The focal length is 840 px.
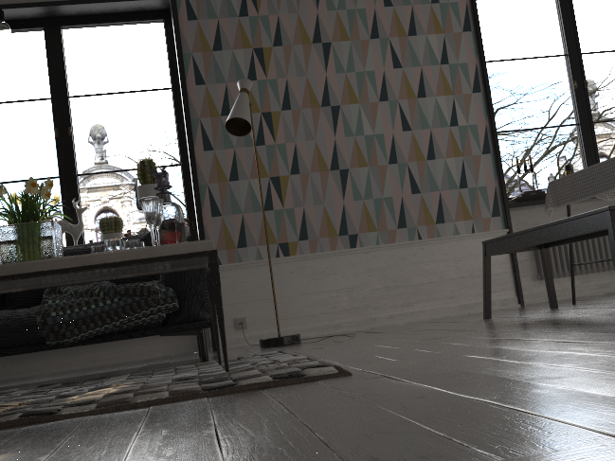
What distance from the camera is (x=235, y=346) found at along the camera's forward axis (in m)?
5.96

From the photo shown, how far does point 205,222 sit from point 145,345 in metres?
1.01

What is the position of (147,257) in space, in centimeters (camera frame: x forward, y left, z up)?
(305, 58, -10)

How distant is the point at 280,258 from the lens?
6075 millimetres

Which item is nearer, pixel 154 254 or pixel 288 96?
pixel 154 254

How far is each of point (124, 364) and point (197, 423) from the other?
403cm

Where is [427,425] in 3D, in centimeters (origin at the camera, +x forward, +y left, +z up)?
(133, -19, -31)

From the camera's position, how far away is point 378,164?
629 centimetres

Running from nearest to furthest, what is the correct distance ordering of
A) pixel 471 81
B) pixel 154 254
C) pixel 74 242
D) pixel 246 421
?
pixel 246 421 → pixel 154 254 → pixel 74 242 → pixel 471 81

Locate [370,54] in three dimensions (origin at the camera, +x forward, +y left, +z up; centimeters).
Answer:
(637, -48, 135)

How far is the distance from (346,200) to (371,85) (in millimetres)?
908

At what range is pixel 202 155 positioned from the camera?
611cm

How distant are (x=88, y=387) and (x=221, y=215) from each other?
2.85 m

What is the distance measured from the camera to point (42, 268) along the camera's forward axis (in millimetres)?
3008

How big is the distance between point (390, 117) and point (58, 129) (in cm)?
246

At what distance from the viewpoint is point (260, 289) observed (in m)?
6.05

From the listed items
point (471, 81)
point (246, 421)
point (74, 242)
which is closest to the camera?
point (246, 421)

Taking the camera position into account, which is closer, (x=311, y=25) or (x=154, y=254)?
(x=154, y=254)

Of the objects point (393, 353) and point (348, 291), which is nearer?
point (393, 353)

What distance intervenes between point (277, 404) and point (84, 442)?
0.43 m

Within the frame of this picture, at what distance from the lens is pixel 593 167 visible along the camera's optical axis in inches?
183

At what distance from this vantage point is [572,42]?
22.5ft

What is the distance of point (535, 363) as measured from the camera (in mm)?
2049
